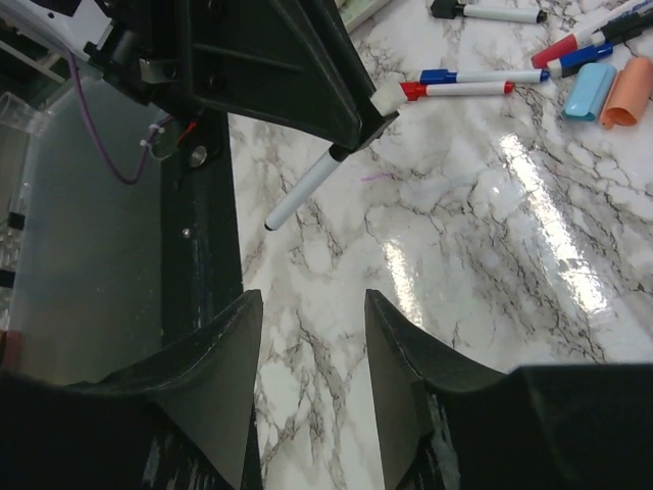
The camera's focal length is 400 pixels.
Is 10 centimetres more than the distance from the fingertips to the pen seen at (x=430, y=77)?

no

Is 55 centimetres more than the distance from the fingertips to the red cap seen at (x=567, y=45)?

yes

